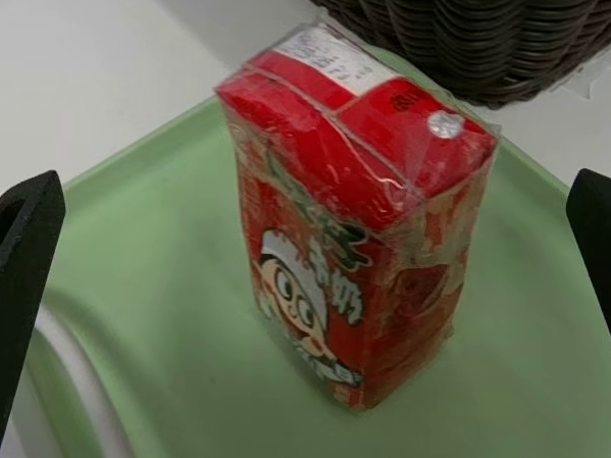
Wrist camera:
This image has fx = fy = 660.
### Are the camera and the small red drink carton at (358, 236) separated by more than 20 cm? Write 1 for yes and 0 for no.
0

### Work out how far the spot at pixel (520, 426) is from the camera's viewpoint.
17.7 cm

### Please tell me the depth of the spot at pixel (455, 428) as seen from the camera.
17.8 cm

